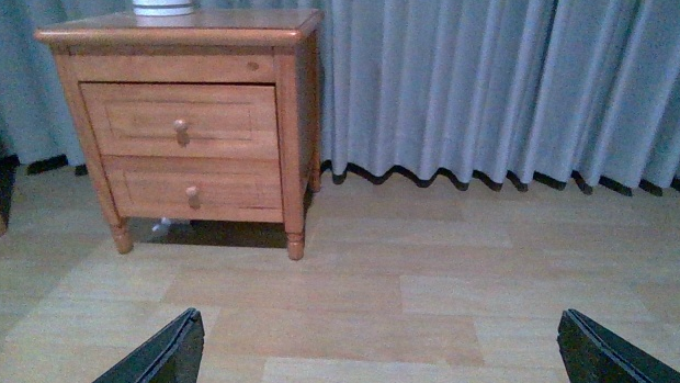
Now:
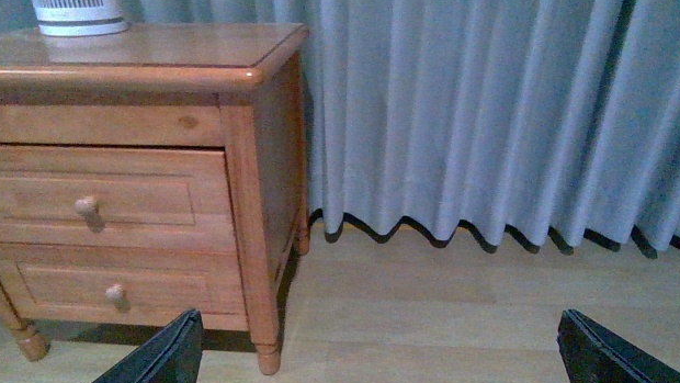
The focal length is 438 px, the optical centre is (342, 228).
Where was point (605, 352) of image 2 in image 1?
on the gripper
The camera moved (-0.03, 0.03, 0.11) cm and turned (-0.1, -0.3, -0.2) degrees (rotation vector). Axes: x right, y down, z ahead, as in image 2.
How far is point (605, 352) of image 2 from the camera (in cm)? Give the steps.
Same point in image 1: it moves with the camera, so can't triangulate
Estimated depth ≈ 8.4 cm
